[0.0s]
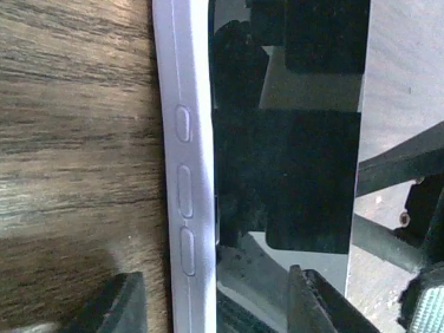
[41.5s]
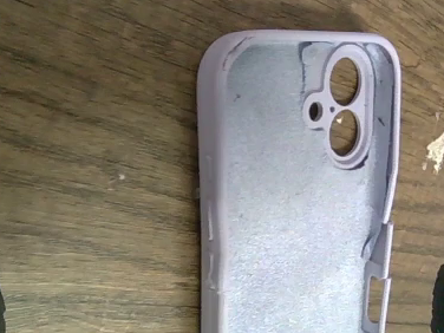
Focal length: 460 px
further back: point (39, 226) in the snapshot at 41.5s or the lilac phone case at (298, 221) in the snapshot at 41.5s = The lilac phone case at (298, 221) in the snapshot at 41.5s
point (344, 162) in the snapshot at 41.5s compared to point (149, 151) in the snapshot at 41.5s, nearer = Point (149, 151) in the snapshot at 41.5s
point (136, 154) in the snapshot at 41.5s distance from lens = 11.9 cm
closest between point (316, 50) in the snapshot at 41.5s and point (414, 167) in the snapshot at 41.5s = Point (316, 50) in the snapshot at 41.5s
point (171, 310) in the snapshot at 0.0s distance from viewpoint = 11.5 cm
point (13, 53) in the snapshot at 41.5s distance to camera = 9.7 cm
